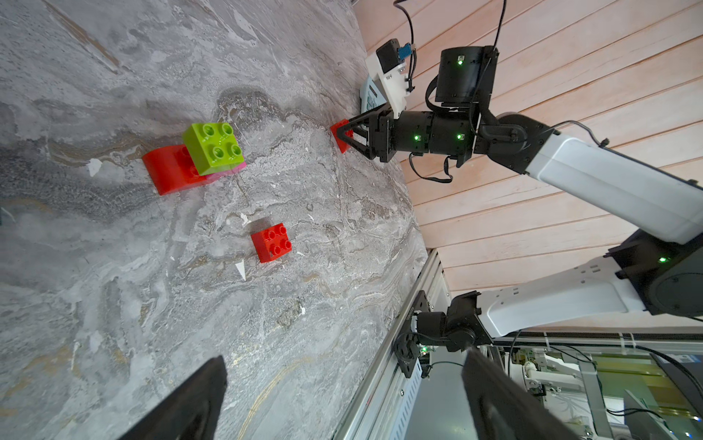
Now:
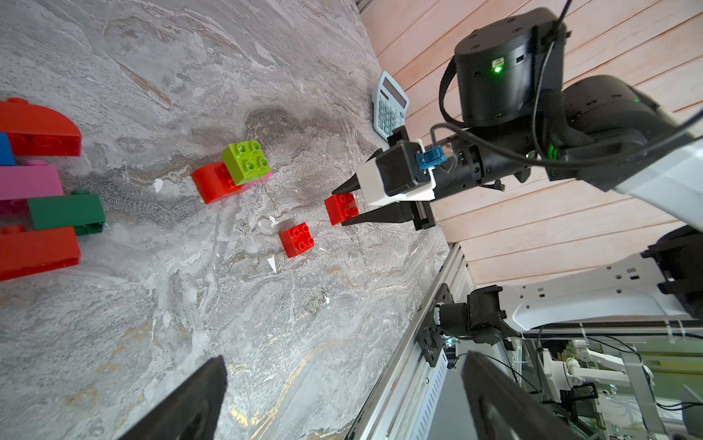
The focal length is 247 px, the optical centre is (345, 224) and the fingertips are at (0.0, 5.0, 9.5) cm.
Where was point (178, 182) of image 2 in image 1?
[123, 165]
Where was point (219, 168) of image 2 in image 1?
[180, 152]
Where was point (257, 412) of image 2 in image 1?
out of view
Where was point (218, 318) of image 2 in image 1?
[168, 336]
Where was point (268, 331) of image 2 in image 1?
[232, 349]
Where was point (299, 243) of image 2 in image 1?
[274, 247]
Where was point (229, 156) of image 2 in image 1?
[192, 138]
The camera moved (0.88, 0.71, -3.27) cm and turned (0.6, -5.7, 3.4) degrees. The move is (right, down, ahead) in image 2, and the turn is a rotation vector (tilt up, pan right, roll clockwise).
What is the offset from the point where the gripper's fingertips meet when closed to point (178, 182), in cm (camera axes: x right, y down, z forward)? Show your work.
Match in image 1: (123, 165)
Lens distortion: small
Without the rotation = (123, 165) rotated by (-0.6, 5.7, -3.4) degrees = (162, 184)
Shift in x = 162 − 178 = -16 px
Pixels from centre = 162 − 345 = -183 px
Depth = (focal length × move right − pixels from centre × move ahead) ÷ shift = (247 × 0.88 − (-183) × (-3.27)) ÷ (-16) = (217.36 − 598.41) ÷ (-16) = -381.05 ÷ (-16) = 23.8 cm
Right of the camera ≈ -16.1 cm
Down from the camera ≈ -3.8 cm
From the fingertips = (right, down, depth) − fingertips = (-16.1, -3.8, 23.8) − (0.0, 5.0, 9.5) = (-16.1, -8.8, 14.3) cm
Between the fingers? no
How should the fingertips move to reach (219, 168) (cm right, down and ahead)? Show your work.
Match in image 1: (180, 152)
Lens distortion: small
Without the rotation = (180, 152) rotated by (-0.6, 5.7, -3.4) degrees = (210, 168)
Shift in x = 210 − 219 = -9 px, too small to triangulate
Depth by eye ≈ 24.7 cm
Right of the camera ≈ -12.5 cm
Down from the camera ≈ -5.3 cm
From the fingertips = (right, down, depth) − fingertips = (-12.5, -5.3, 24.7) − (0.0, 5.0, 9.5) = (-12.5, -10.3, 15.2) cm
Between the fingers? no
